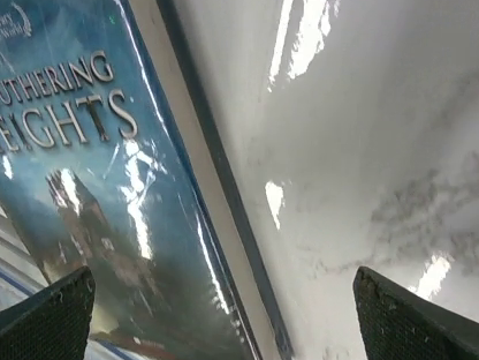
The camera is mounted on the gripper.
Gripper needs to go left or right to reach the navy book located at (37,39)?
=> Left
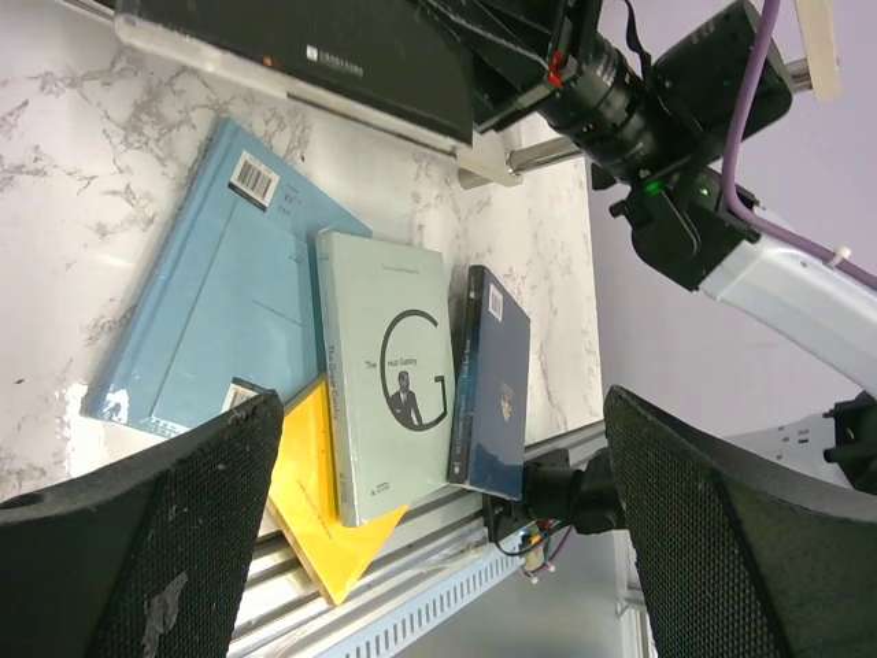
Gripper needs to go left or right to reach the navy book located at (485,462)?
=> Right
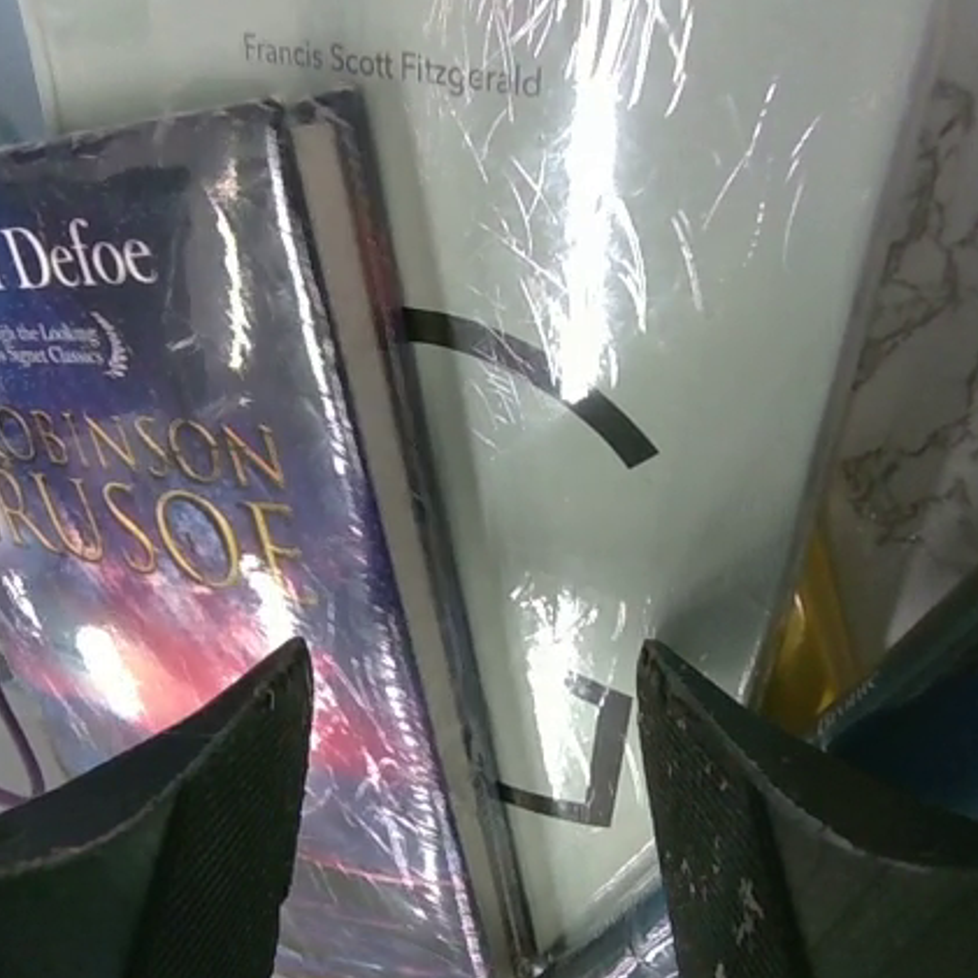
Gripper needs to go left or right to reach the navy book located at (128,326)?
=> Left
